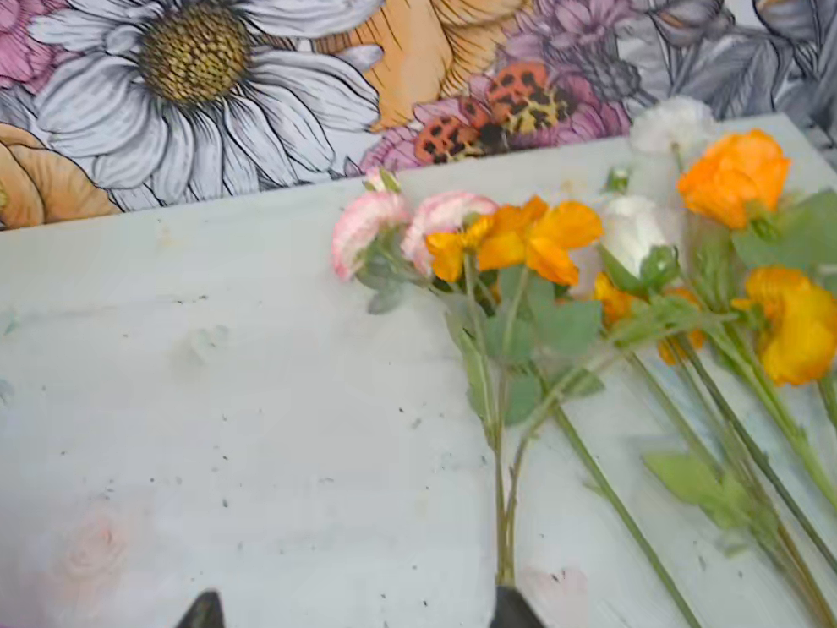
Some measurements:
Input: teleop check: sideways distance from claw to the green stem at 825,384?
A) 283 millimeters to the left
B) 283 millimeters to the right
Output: B
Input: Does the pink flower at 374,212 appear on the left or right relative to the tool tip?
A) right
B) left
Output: A
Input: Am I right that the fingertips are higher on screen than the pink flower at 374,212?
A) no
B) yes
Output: A
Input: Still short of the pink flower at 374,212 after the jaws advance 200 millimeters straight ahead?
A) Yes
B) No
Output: A
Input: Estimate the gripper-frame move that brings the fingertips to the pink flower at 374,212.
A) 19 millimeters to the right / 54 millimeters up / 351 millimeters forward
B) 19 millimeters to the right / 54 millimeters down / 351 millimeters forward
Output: B
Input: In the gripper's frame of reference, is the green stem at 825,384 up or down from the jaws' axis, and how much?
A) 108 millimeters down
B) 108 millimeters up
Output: A
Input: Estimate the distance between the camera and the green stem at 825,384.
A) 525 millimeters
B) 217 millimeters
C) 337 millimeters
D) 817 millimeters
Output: C
